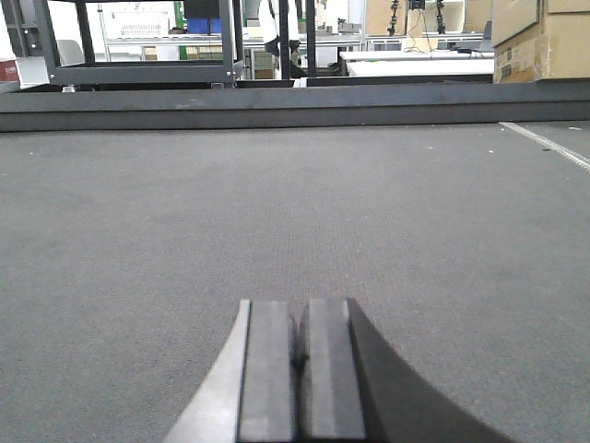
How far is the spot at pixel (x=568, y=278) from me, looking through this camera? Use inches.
16 in
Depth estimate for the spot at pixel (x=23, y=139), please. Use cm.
92 cm
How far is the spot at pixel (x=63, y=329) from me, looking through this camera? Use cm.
36 cm
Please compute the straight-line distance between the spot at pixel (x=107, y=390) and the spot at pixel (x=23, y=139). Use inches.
31 in
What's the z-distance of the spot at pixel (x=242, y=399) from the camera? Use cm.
8 cm
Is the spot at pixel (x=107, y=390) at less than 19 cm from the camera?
no
